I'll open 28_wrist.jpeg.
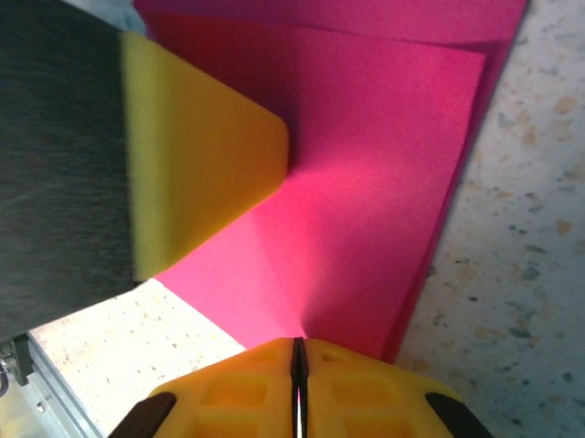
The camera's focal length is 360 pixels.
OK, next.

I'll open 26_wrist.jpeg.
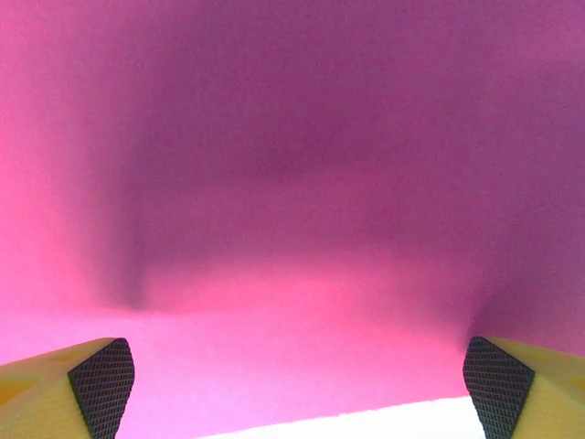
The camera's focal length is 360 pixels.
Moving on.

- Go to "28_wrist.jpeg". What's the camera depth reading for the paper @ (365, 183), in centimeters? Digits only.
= 7.4
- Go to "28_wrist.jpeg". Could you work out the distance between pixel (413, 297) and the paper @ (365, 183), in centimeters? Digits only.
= 2.6
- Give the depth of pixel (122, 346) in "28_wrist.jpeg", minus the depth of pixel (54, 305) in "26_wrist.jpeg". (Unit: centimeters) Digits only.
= 6.8
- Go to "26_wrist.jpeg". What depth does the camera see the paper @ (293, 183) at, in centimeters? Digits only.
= 9.0
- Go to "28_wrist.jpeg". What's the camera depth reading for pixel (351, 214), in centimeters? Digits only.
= 7.8
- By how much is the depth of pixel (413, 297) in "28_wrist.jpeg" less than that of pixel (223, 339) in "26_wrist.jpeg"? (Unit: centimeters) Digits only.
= 3.3
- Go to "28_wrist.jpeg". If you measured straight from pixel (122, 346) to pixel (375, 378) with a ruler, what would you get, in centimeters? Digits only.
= 15.4
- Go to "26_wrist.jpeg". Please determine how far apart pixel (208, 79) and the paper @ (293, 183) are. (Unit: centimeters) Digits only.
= 3.2
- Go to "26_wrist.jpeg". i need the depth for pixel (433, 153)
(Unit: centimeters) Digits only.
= 8.4
